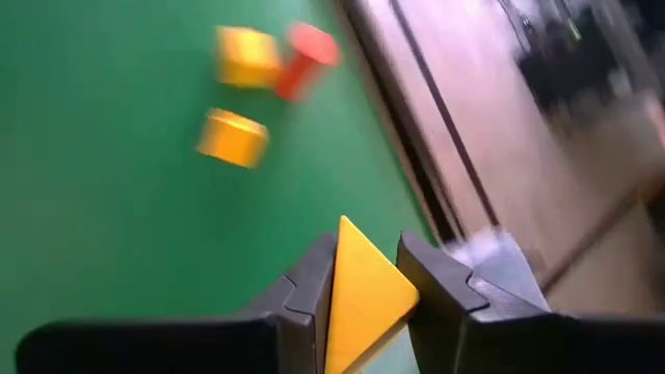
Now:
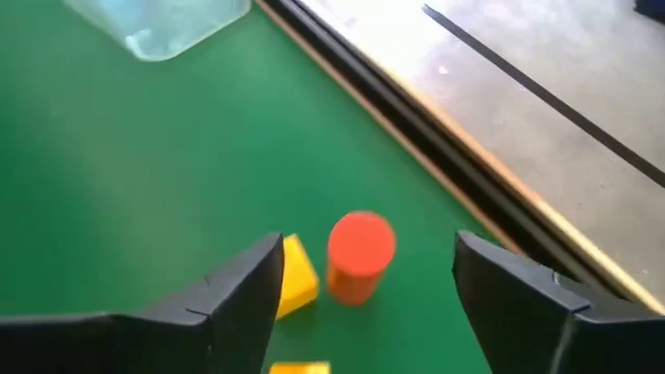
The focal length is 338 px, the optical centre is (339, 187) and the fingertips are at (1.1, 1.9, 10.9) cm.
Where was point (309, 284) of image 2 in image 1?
[266, 61]
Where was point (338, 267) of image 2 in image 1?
[299, 52]
